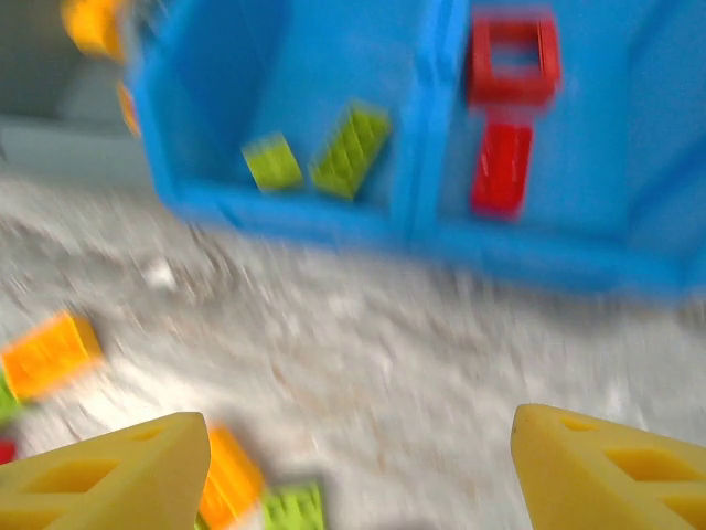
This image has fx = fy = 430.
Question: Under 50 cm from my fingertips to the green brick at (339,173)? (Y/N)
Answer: Y

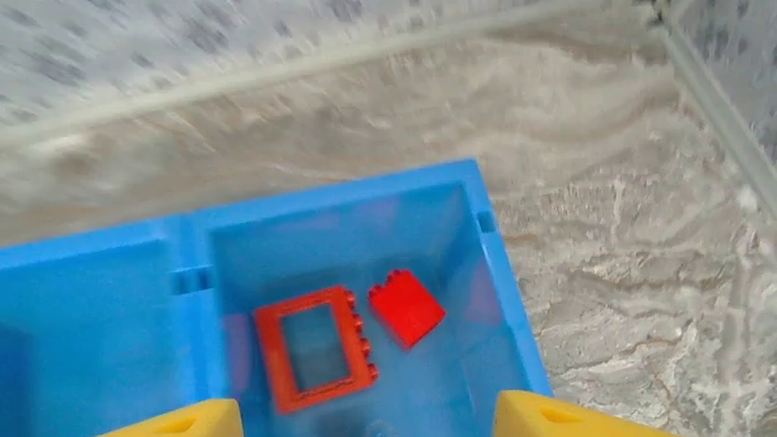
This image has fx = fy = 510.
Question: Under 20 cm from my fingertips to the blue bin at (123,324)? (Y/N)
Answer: N

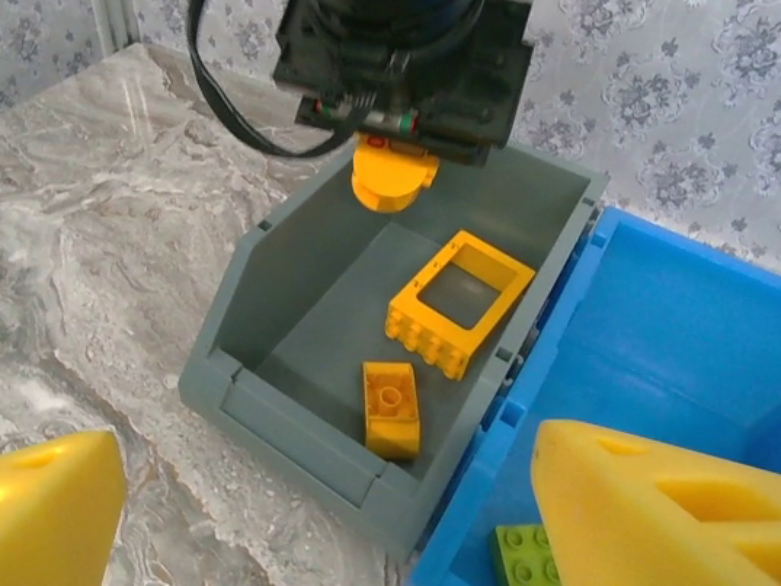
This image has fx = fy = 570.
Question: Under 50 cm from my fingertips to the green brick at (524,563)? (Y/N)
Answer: Y

